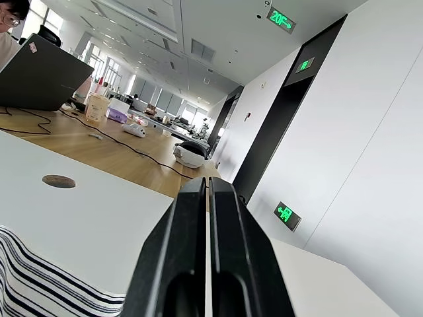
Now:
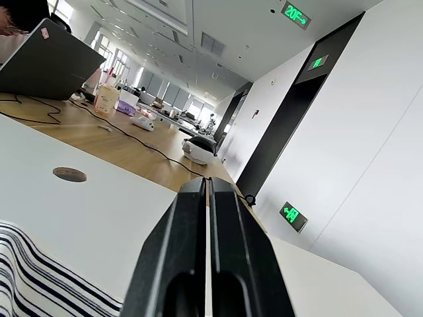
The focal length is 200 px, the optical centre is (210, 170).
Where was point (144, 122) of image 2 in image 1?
[135, 129]
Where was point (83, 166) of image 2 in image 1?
[72, 173]
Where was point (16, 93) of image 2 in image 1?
[6, 106]
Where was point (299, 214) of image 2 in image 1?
[292, 213]
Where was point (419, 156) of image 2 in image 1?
[403, 151]
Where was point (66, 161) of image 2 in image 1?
[55, 169]
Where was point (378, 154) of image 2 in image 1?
[364, 152]
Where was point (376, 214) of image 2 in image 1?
[365, 209]
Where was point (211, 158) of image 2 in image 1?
[203, 162]
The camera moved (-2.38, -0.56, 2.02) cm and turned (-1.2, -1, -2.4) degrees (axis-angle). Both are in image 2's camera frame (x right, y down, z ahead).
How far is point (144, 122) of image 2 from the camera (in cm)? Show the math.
Match in image 1: (135, 129)
Lens distortion: small
Corrected for the turn = (135, 129) rotated by (1.2, 1, 2.4) degrees = (140, 122)
Disparity in x = 140 − 144 = -4 px, too small to triangulate
Estimated depth ≈ 102.4 cm
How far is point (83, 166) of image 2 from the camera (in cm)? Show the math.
Match in image 1: (72, 173)
Lens distortion: small
Corrected for the turn = (72, 173) rotated by (1.2, 1, 2.4) degrees = (77, 163)
Disparity in x = 77 − 83 = -6 px, too small to triangulate
Estimated depth ≈ 37.1 cm
